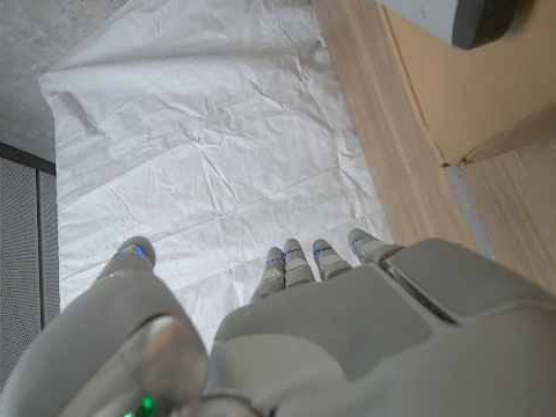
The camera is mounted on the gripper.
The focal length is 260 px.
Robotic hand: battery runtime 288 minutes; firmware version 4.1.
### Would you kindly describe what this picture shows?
A grey robotic hand with its fingers extended is seen above a wrinkled white sheet, with wood-look flooring and a tan object to the right.

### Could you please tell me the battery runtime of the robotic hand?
288 minutes

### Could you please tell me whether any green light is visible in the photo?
Yes, there is a small green light near the bottom of the photo.

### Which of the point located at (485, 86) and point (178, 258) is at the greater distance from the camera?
point (178, 258)

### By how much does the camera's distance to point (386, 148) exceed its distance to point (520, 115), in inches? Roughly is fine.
approx. 13 inches

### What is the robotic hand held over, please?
A wrinkled white sheet

